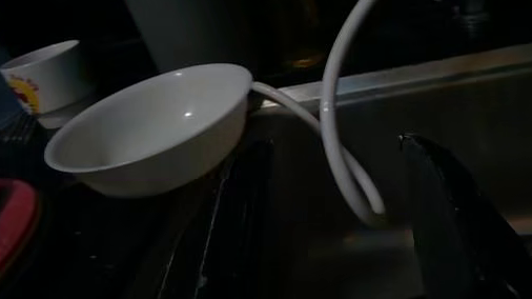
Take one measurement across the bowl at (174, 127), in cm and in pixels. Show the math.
True size ≈ 12.4 cm
Edge pixels: (68, 173), (247, 96)
Size in the image = √((247 - 68)² + (173 - 96)²) = 195 px
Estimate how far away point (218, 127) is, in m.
0.285
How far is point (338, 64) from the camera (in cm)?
30.9
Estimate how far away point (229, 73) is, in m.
0.365
